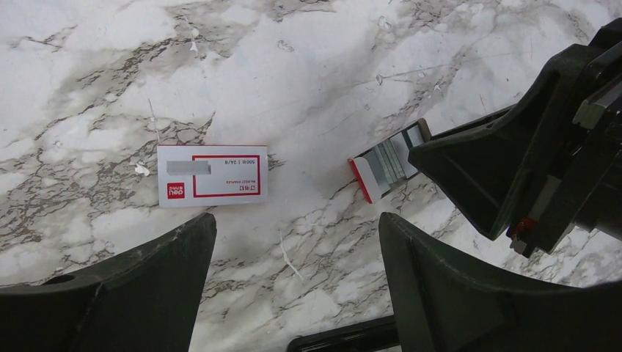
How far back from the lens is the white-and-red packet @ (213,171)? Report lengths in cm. Close to 20.4 centimeters.
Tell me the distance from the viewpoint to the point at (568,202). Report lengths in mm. I'd estimate 130 millimeters.
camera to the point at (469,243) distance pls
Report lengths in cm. Around 29.5 centimeters.
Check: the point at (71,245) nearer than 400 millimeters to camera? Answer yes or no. yes
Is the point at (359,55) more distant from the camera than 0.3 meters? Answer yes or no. no
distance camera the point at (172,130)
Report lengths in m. The depth is 0.204 meters.
